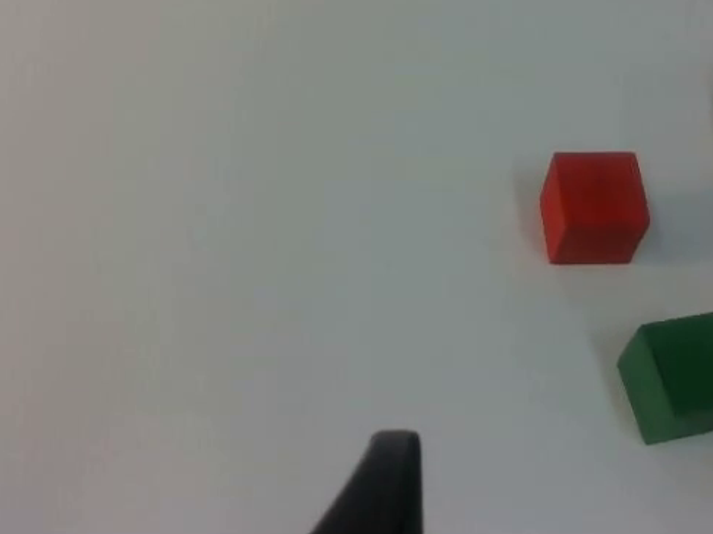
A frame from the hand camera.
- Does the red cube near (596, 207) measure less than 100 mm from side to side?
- Yes.
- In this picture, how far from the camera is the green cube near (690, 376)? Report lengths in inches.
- 18.0 in.
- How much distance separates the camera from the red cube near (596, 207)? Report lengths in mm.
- 503 mm.
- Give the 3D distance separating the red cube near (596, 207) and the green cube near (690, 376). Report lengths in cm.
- 10.6 cm.
